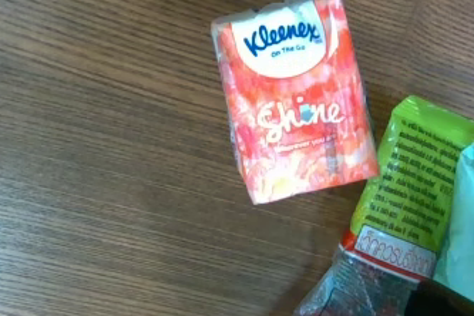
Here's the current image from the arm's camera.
need width of the orange Kleenex pack at 302,141
A) 0.9 inches
B) 2.0 inches
C) 0.2 inches
D) 0.4 inches
-> B
What is the maximum extent of the orange Kleenex pack at 302,141?
A) 2.1 inches
B) 2.9 inches
-> B
How far from the camera would you say the orange Kleenex pack at 302,141 is?
A) 3.8 inches
B) 7.1 inches
-> B
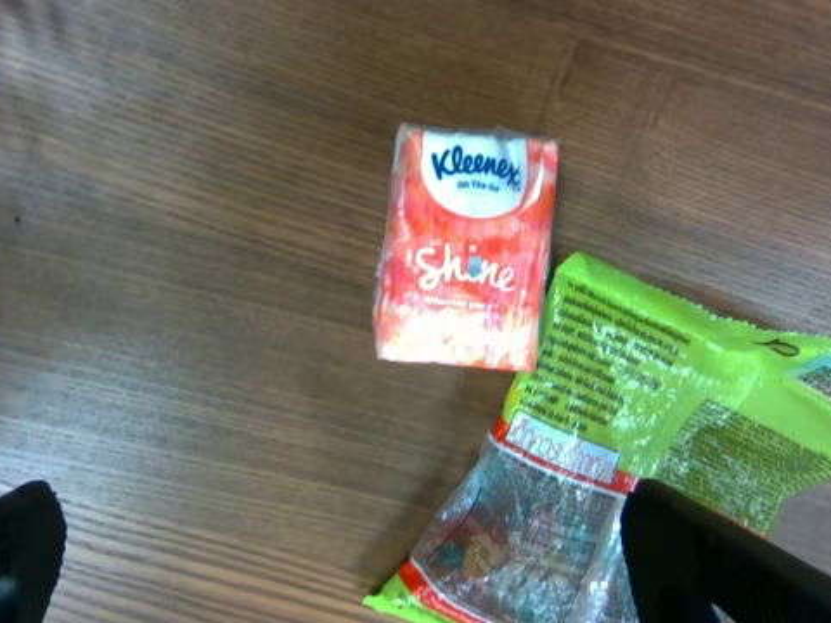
need width of the packet at 473,180
A) 2.0 inches
B) 0.7 inches
C) 1.2 inches
-> A
What is the maximum extent of the packet at 473,180?
A) 1.1 inches
B) 2.9 inches
C) 0.6 inches
D) 1.7 inches
-> B
How far from the camera would you say the packet at 473,180 is?
A) 13.3 inches
B) 6.7 inches
C) 9.4 inches
D) 4.8 inches
-> B
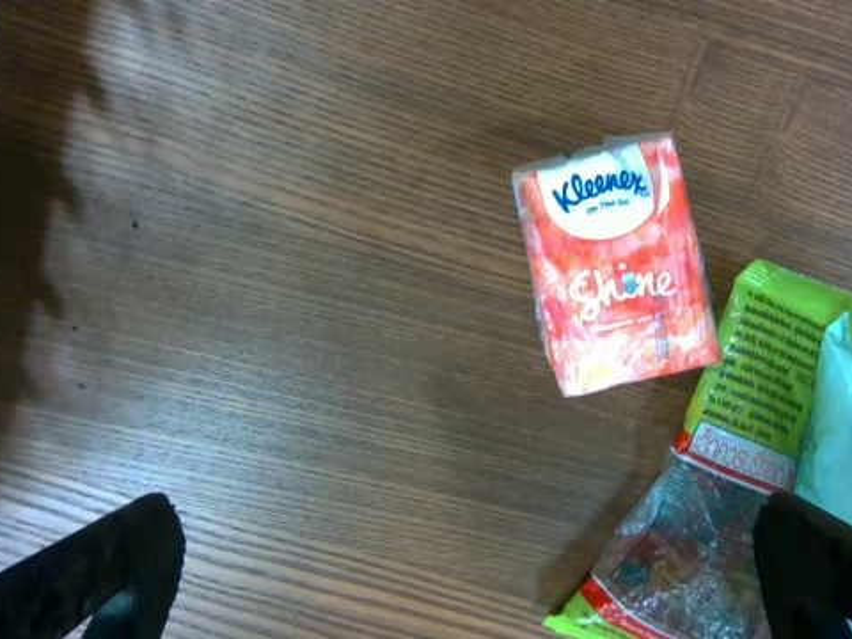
need width of the small red packet at 622,299
A) 1.1 inches
B) 2.0 inches
-> B
What is the maximum extent of the small red packet at 622,299?
A) 1.9 inches
B) 2.9 inches
C) 1.2 inches
-> B
How far from the camera would you say the small red packet at 622,299 is?
A) 7.0 inches
B) 1.8 inches
C) 3.5 inches
-> A
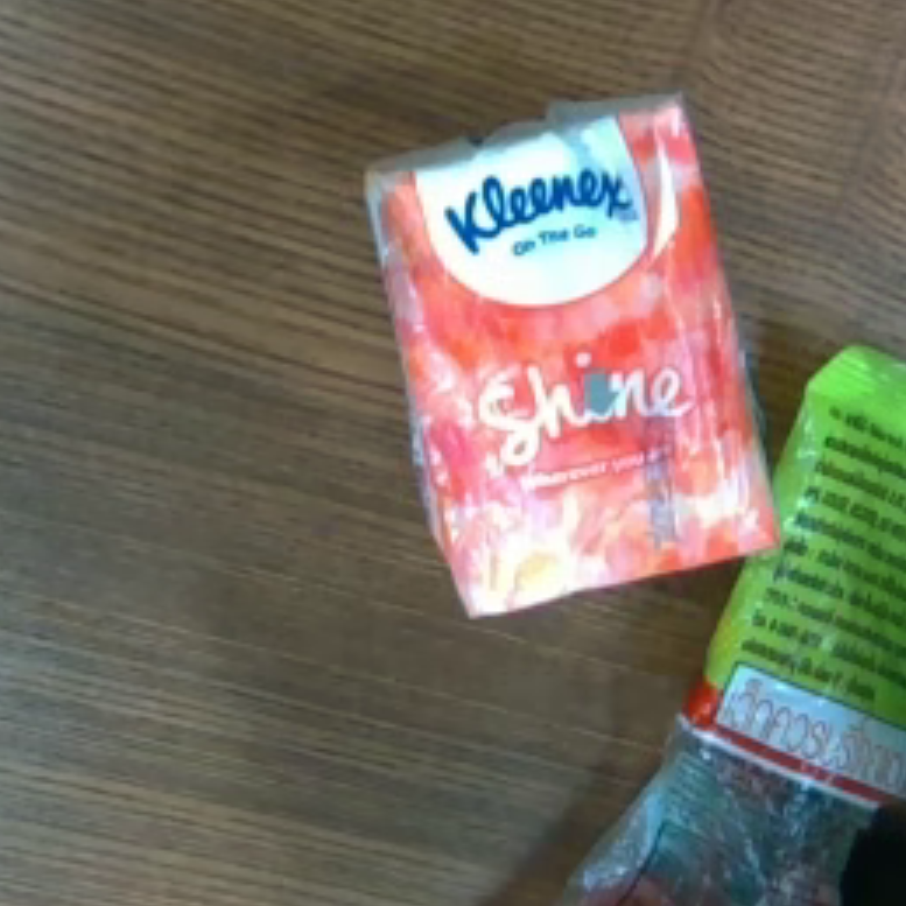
How far from the camera would you say the orange Kleenex pack at 582,418 is?
A) 3.4 inches
B) 14.6 inches
C) 7.0 inches
-> C
